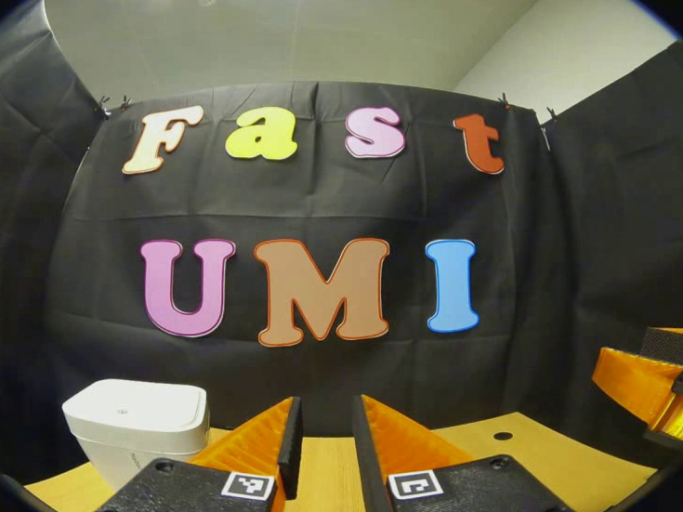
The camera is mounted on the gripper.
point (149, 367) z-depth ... 64.5 cm
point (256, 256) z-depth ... 70.3 cm
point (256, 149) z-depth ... 79.8 cm
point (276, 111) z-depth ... 83.6 cm
